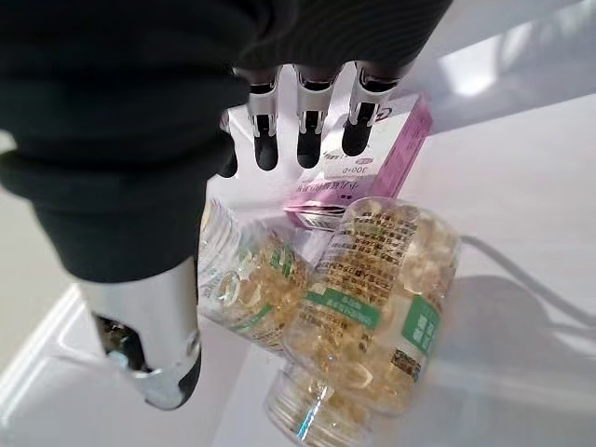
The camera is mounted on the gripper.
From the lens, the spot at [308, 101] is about 12.5 cm away.
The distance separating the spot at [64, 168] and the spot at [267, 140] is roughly 10.7 cm.
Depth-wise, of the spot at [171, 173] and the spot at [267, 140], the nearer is the spot at [171, 173].
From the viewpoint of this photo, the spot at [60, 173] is 4.9 cm away.
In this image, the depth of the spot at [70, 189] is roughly 4.9 cm.
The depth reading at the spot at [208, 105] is 5.4 cm.
